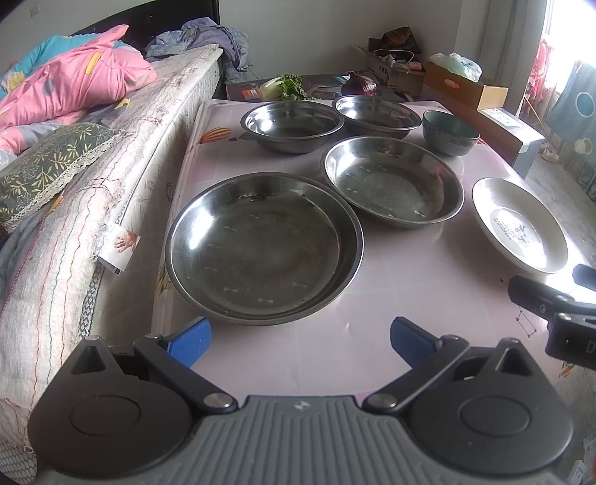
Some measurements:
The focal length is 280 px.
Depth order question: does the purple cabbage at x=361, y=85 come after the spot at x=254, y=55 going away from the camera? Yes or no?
No.
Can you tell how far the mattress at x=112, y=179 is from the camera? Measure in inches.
Roughly 12.1 in.
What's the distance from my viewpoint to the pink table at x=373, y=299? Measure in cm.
About 26.7 cm.
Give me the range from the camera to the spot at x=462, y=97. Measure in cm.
About 88.5 cm from the camera.
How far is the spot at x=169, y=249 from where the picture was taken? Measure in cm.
The camera is 25.7 cm from the spot at x=169, y=249.
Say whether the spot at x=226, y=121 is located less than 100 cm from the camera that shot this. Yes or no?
Yes.
